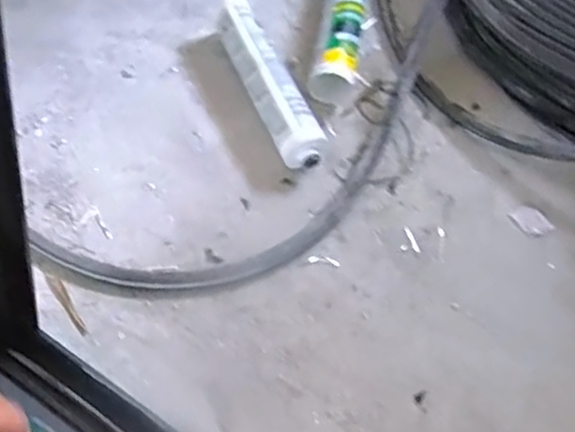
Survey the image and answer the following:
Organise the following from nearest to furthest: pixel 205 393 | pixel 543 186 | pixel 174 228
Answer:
pixel 205 393, pixel 174 228, pixel 543 186

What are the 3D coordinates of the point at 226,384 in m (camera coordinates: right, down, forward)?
(-0.054, 0.150, 0.560)

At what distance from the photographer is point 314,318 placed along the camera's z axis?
23.87 inches

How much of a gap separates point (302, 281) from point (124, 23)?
39.0 centimetres

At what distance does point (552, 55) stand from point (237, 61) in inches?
13.46

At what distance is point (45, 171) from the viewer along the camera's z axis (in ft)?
2.116

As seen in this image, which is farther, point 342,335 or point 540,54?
point 540,54

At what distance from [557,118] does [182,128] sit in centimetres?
40.9

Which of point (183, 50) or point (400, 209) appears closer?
point (400, 209)

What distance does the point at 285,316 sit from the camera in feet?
1.976

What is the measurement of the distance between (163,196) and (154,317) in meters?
0.132

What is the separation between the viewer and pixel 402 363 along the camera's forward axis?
1.946 feet

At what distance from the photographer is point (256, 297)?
1.989 ft

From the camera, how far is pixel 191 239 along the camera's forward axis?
2.067ft

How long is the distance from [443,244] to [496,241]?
5.6 centimetres

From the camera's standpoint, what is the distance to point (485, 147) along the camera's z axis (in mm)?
737

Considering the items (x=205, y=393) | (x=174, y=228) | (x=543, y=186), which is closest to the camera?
(x=205, y=393)

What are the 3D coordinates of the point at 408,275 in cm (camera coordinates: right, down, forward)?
(11.9, 5.9, 64.2)

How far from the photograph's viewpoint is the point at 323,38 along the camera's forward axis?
2.393 feet

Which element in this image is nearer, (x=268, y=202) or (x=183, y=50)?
(x=268, y=202)

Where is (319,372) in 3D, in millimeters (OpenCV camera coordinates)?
(29, 143, 582)

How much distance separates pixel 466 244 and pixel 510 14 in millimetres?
273

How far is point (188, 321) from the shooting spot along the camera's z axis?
0.587 meters
